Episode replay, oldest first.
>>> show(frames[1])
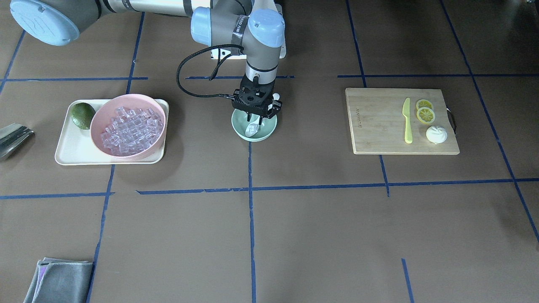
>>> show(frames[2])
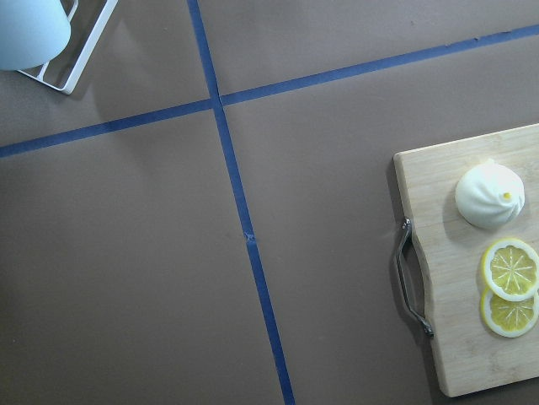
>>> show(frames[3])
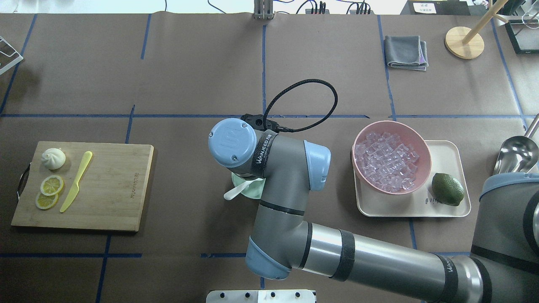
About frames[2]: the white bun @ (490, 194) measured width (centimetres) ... 6
